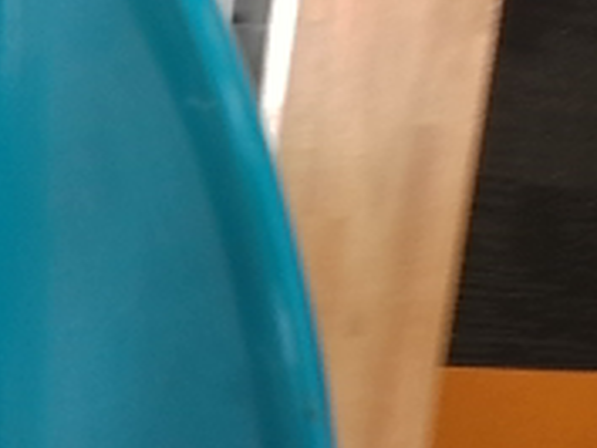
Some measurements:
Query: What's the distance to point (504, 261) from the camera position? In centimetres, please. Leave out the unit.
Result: 148.5
